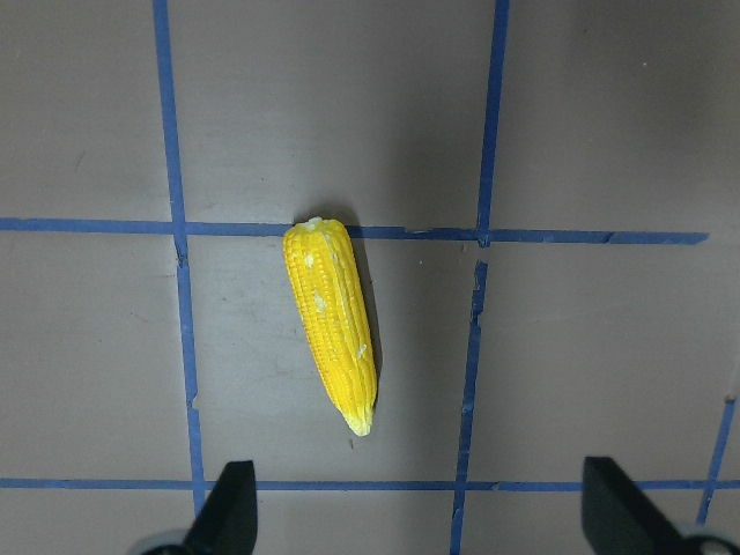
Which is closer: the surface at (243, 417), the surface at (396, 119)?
The surface at (396, 119)
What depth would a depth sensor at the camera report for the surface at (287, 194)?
Roughly 40.6 centimetres
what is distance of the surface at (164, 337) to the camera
Roughly 43.7 centimetres
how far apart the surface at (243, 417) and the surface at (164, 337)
Roughly 9.6 centimetres
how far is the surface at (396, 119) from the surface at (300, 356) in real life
Roughly 20.5 centimetres
